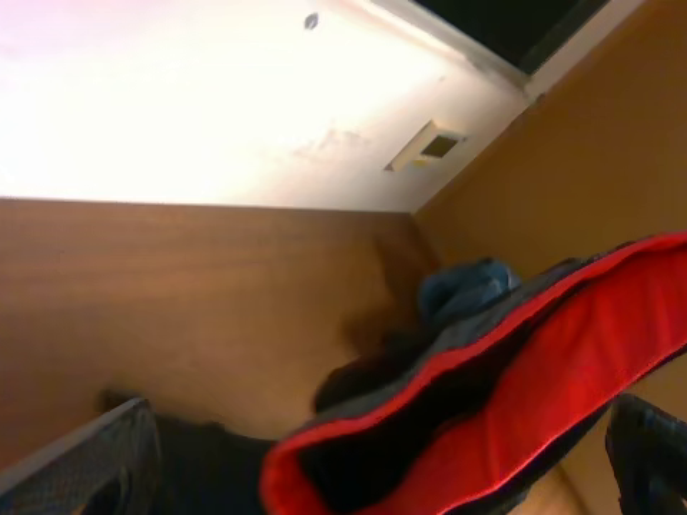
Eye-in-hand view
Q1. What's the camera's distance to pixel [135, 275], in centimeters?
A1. 59.7 centimeters

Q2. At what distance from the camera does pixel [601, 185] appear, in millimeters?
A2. 846 millimeters

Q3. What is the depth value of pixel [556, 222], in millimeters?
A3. 908 millimeters

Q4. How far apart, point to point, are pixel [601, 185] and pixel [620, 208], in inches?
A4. 2.2 inches

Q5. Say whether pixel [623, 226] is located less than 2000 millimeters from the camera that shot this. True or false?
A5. True

